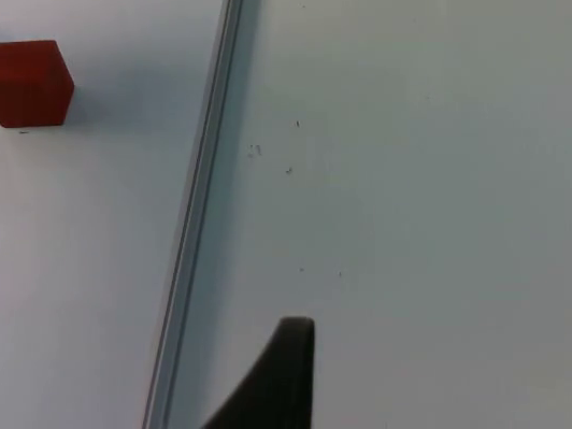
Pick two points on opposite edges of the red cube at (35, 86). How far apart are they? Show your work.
Physical size ~ 6.8 cm
Opposite edges: (35, 41), (35, 126)
Apparent size = 126 - 41 = 85 px
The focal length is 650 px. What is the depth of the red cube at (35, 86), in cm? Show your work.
Depth = focal length * physical size / apparent size = 650 * 6.8 / 85 = 52.0 cm
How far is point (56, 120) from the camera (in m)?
0.539
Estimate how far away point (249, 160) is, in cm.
52.1
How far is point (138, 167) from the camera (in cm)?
51.3
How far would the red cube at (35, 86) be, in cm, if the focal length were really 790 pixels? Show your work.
Depth = focal length * physical size / apparent size = 790 * 6.8 / 85 = 63.2 cm
